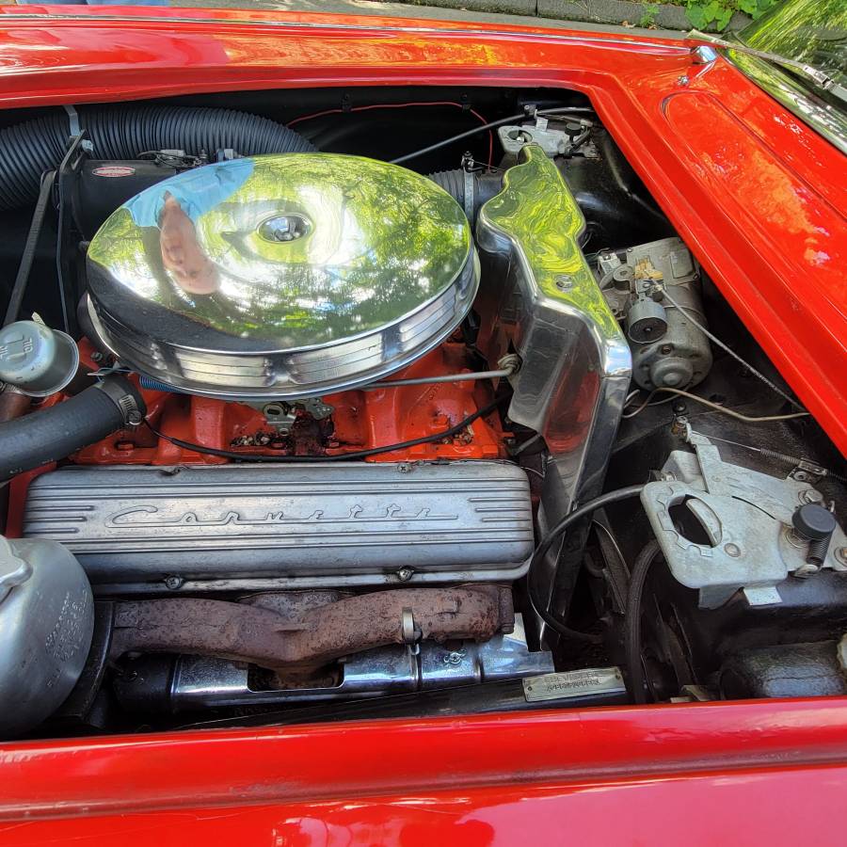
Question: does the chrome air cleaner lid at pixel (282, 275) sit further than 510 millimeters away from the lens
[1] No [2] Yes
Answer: 2

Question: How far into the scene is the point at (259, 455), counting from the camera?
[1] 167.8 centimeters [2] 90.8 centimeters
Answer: 2

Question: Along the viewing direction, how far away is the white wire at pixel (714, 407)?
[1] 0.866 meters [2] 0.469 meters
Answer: 1

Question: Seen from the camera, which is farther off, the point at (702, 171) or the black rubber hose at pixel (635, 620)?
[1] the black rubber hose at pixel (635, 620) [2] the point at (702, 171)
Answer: 2

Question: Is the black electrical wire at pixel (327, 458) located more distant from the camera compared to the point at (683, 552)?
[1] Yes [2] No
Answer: 1

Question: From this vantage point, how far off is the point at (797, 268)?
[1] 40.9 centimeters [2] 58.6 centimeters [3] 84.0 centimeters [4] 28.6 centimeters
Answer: 3

